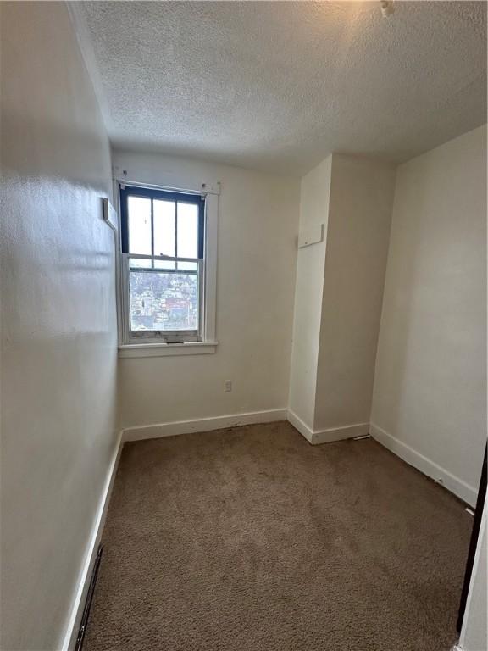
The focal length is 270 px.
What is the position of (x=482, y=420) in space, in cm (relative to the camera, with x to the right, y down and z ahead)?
(154, 61, 172)

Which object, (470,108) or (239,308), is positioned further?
(239,308)

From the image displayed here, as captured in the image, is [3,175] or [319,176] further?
[319,176]

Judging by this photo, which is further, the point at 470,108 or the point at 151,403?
the point at 151,403

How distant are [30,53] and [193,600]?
6.66 feet

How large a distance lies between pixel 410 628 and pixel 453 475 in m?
1.11

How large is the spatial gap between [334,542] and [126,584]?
3.51 ft

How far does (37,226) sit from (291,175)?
92.5 inches

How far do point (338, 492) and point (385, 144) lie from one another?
251cm

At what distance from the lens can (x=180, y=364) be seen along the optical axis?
2.47m

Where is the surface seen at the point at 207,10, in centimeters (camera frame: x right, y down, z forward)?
(-14, -122, 104)

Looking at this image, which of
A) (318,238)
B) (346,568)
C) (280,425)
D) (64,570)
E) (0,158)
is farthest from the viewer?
(280,425)

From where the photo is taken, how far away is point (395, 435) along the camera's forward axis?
2.33 metres

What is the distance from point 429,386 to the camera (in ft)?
6.70

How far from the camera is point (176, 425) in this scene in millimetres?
2502

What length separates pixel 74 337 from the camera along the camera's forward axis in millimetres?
1089

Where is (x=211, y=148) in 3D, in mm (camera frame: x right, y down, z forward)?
(-254, -1378, 2086)

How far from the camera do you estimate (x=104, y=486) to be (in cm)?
163

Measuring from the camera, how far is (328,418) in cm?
245

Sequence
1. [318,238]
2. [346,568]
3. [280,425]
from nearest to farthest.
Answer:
1. [346,568]
2. [318,238]
3. [280,425]

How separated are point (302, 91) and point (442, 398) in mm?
2188

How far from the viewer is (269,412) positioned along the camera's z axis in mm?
2789

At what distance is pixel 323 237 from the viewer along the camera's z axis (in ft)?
7.31
